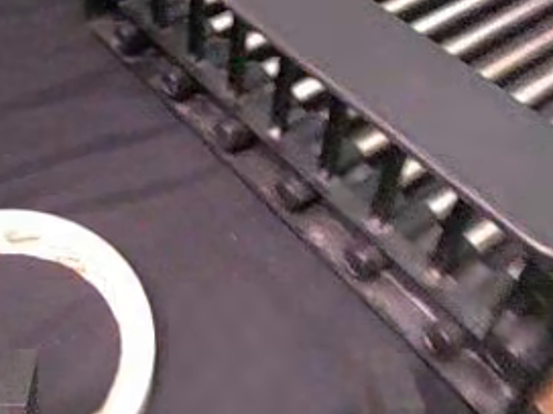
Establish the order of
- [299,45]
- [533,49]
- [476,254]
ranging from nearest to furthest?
[299,45] < [476,254] < [533,49]

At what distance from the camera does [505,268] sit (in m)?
0.251

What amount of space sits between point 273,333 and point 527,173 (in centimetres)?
9.9

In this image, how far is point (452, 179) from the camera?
6.52 inches

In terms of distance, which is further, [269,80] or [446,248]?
[269,80]

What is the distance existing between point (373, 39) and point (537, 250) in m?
0.064

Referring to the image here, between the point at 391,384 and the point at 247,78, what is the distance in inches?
5.36

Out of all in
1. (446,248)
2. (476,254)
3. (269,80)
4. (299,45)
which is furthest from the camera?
(269,80)

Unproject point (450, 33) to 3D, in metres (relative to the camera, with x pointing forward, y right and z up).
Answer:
(0.328, 0.069, 0.070)

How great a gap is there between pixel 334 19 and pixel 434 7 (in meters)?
0.157

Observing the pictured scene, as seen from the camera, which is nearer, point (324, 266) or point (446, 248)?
point (446, 248)

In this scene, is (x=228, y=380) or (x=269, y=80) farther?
(x=269, y=80)

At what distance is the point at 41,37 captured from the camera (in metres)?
0.316

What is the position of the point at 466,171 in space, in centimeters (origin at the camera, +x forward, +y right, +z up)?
(16.7, 3.8, 0.7)

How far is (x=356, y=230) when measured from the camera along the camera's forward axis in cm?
25.9

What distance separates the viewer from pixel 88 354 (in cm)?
22.9

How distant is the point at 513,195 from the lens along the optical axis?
0.535 ft

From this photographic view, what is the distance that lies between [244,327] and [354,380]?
0.034m

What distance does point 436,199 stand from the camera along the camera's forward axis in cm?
25.8

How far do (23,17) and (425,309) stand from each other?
202 mm

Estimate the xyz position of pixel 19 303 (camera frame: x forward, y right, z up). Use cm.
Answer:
(23.7, -7.8, -2.9)

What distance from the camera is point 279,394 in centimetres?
22.8

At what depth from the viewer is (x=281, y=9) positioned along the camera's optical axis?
7.75 inches
